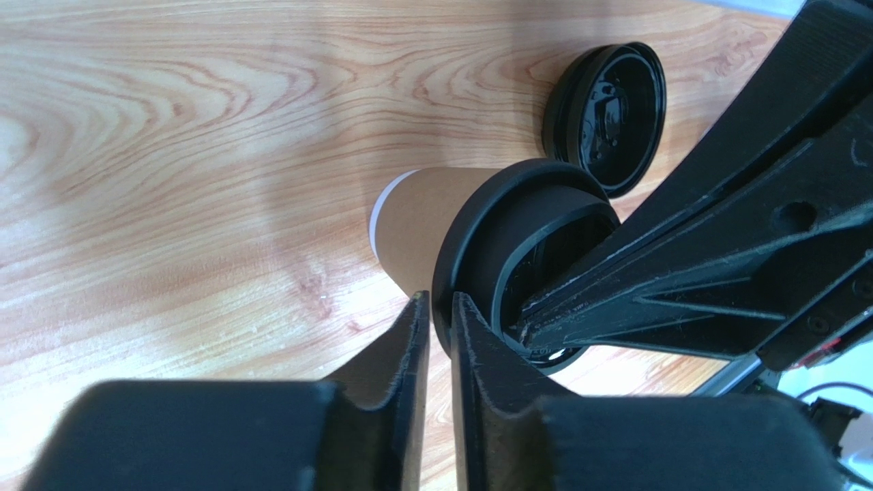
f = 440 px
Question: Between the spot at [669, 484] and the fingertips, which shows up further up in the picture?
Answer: The fingertips.

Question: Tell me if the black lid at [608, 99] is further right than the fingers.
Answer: Yep.

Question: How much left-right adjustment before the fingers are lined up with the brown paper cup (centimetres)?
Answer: Left by 0.8 cm.

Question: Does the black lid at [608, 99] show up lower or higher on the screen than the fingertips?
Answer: Higher.

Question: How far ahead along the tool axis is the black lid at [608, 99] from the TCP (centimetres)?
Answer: Around 16.5 cm.

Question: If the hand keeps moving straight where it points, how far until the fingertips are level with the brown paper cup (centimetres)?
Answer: Around 5.5 cm.

